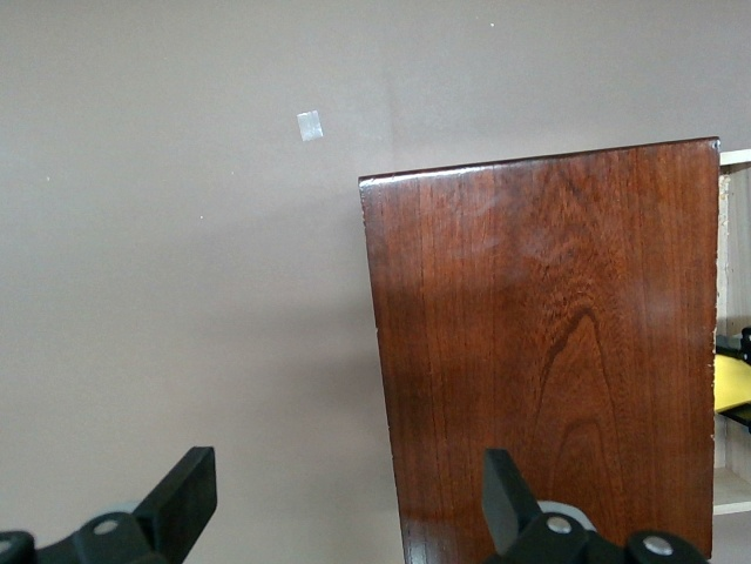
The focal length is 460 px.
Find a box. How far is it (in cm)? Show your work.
Location: (550, 351)
Edge pixels: (380, 356), (714, 347)
Size in the image = sqrt((714 - 380)^2 + (356 - 347)^2) = 334 px
Physical size ≈ 25.5 cm
Distance from the camera = focal length * physical size / size in the image = 460 * 25.5 / 334 = 35.1 cm
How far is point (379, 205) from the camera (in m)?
0.326
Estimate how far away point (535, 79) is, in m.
0.504
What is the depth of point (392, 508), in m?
0.600
